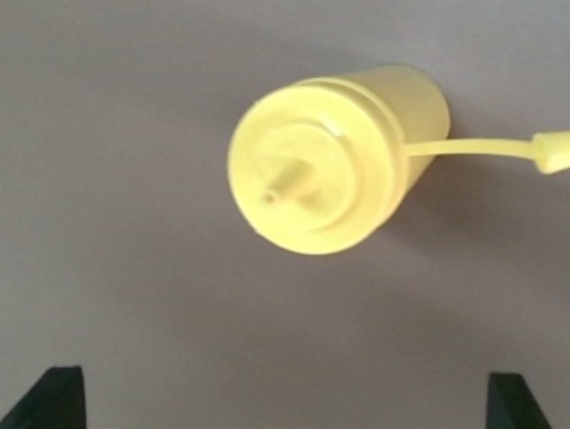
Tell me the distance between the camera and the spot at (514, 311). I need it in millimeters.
About 395 mm.
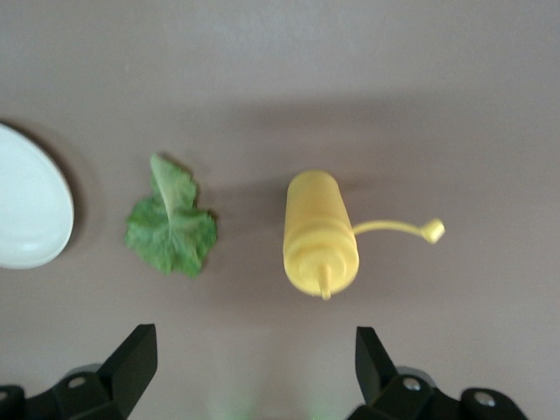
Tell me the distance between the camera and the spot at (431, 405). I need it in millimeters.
About 97 mm.
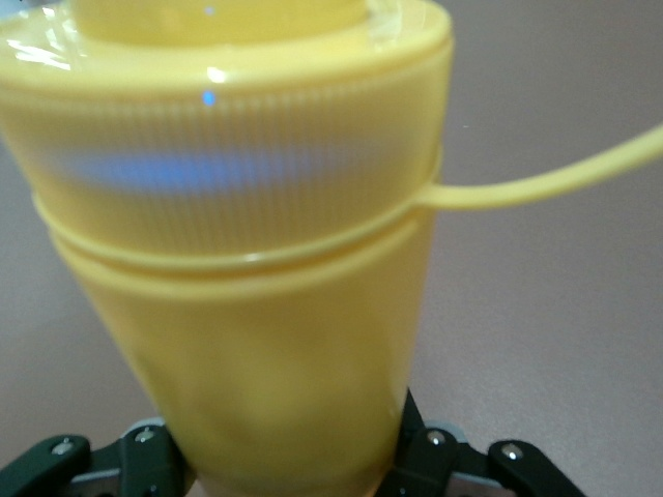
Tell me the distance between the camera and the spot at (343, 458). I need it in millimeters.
About 107 mm.
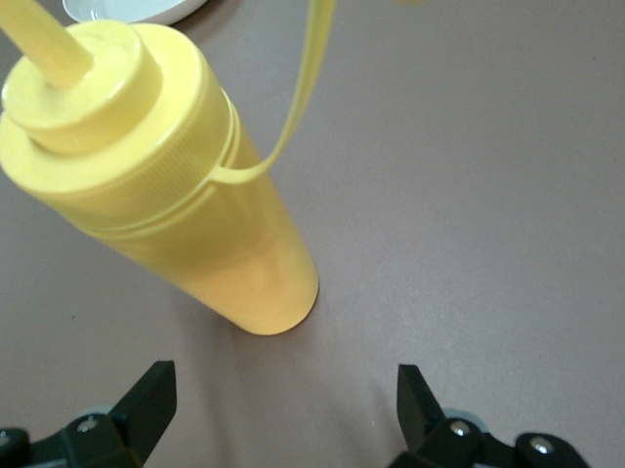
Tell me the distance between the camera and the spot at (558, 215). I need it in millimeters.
About 225 mm.
